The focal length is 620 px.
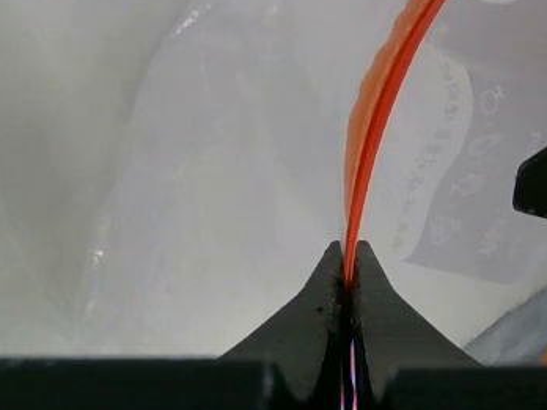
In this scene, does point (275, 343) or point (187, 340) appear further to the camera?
point (187, 340)

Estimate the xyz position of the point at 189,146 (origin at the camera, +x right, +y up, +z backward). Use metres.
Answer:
(-0.048, 0.035, -0.365)

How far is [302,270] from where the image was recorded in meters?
0.383

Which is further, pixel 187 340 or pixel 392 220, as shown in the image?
pixel 392 220

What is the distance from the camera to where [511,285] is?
0.444m

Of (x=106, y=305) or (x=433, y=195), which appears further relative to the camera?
(x=433, y=195)

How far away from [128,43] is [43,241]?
120mm

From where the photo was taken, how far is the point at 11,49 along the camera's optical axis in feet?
1.101

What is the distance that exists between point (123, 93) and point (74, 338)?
135mm

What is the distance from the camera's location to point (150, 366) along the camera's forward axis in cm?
3.6

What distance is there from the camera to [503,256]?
0.443 metres

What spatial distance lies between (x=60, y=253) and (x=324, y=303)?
259 mm

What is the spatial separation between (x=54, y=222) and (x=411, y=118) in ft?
0.783

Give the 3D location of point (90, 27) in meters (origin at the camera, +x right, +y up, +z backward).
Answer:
(-0.102, 0.100, -0.352)

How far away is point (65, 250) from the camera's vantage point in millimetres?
334

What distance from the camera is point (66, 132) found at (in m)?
0.341

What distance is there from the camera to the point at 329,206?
0.394 m
